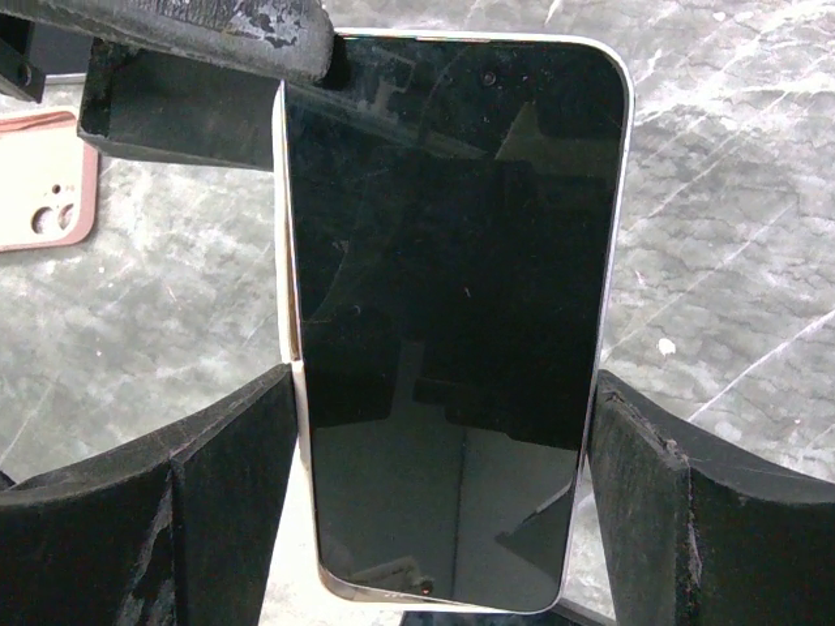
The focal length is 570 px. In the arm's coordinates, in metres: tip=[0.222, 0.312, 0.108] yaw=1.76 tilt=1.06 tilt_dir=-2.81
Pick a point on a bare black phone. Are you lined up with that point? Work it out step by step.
Bare black phone: at (455, 137)
Where the gripper would land if lowered vertically: (446, 381)
Gap right in the image ≈ 0.015 m
Gap up in the image ≈ 0.046 m
Image right, in the arm's axes = (cos(yaw), sin(yaw)) = (cos(1.76), sin(1.76)) = (-0.188, 0.982)
Image up, in the arm's axes = (-sin(yaw), cos(yaw)) = (-0.982, -0.188)
Move = gap right × image right + gap up × image up = 0.015 × (-0.188, 0.982) + 0.046 × (-0.982, -0.188) = (-0.048, 0.006) m
Target = tip + move = (0.222, 0.312) + (-0.048, 0.006) = (0.174, 0.318) m
Distance to move = √((-0.048)² + 0.006²) = 0.048 m
Lined up (within 0.02 m)? 0.048 ≥ 0.02, so no
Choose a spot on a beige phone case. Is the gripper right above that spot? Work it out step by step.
Beige phone case: at (3, 170)
Where the gripper would land if lowered vertically: (446, 381)
Gap right in the image ≈ -0.292 m
Gap up in the image ≈ 0.128 m
Image right, in the arm's axes = (cos(yaw), sin(yaw)) = (cos(1.76), sin(1.76)) = (-0.188, 0.982)
Image up, in the arm's axes = (-sin(yaw), cos(yaw)) = (-0.982, -0.188)
Move = gap right × image right + gap up × image up = -0.292 × (-0.188, 0.982) + 0.128 × (-0.982, -0.188) = (-0.071, -0.311) m
Target = tip + move = (0.222, 0.312) + (-0.071, -0.311) = (0.151, 0.001) m
Distance to move = √((-0.071)² + (-0.311)²) = 0.319 m
Lined up (within 0.02 m)? 0.319 ≥ 0.02, so no
